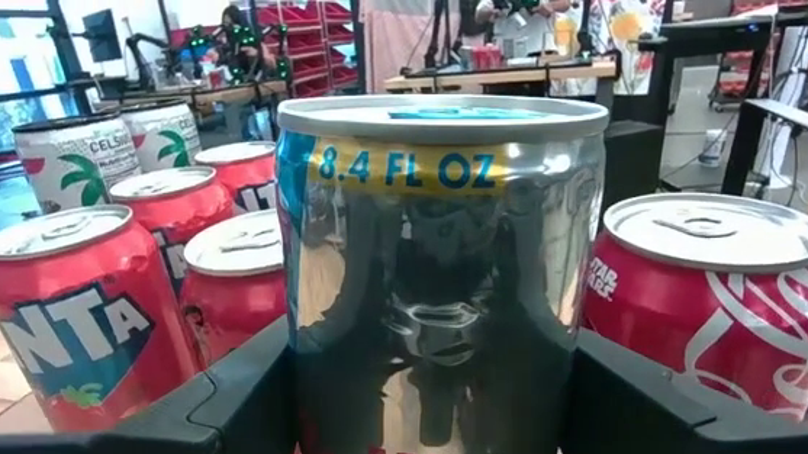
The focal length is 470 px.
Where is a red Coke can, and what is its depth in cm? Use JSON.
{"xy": [718, 314], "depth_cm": 11.5}
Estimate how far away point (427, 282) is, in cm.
6.4
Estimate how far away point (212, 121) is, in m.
3.30
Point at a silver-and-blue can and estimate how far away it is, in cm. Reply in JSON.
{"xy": [438, 276], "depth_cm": 6.3}
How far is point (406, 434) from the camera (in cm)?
7.2
